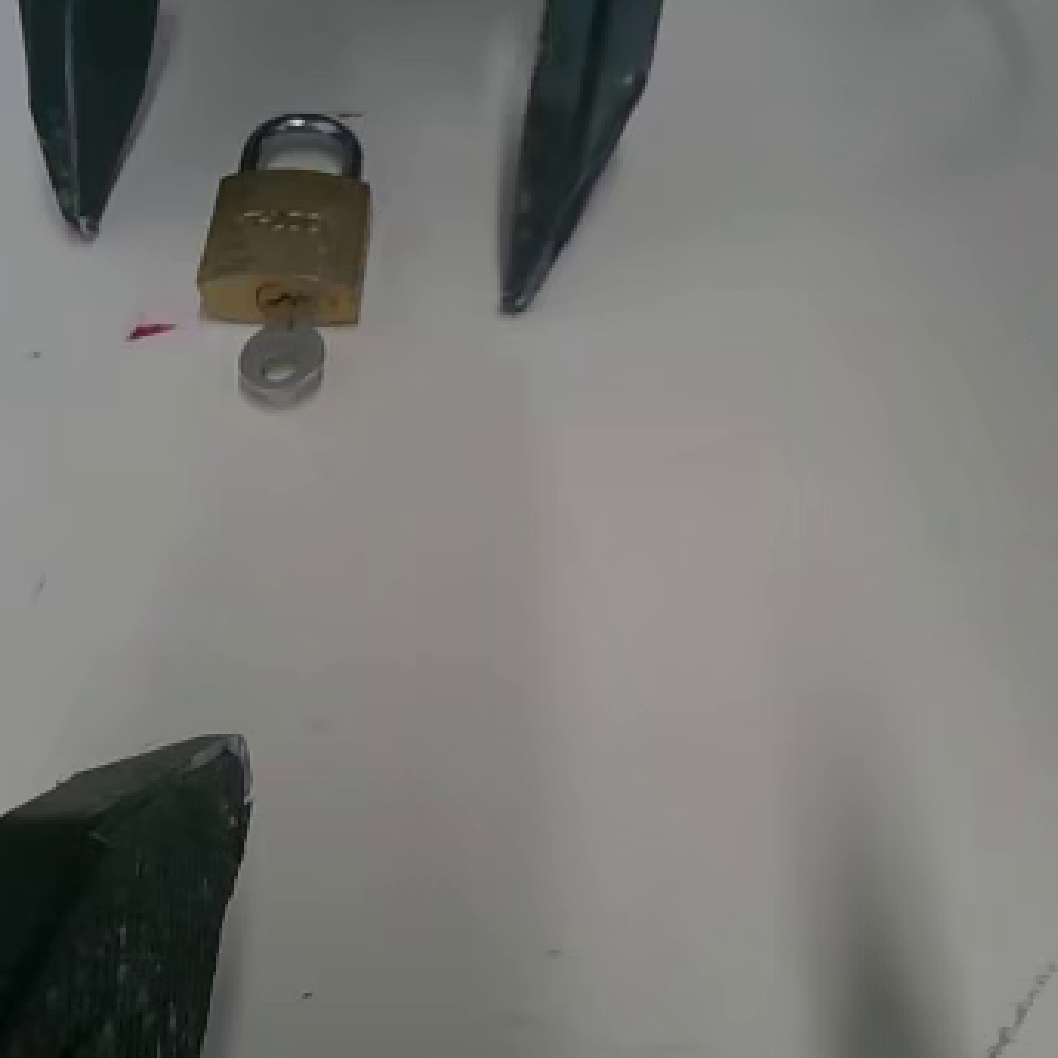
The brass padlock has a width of 23mm.
